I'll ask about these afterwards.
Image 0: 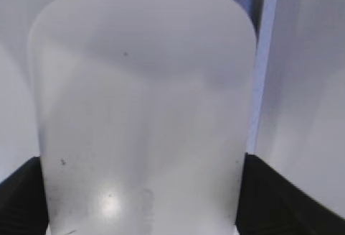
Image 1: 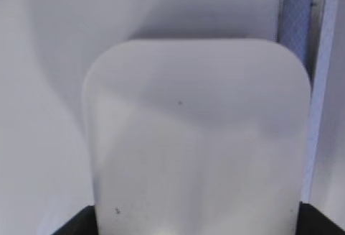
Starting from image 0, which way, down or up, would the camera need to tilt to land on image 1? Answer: up
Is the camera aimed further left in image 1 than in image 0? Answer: yes
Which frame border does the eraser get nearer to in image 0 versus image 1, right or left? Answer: left
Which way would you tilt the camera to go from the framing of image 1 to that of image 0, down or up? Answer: down
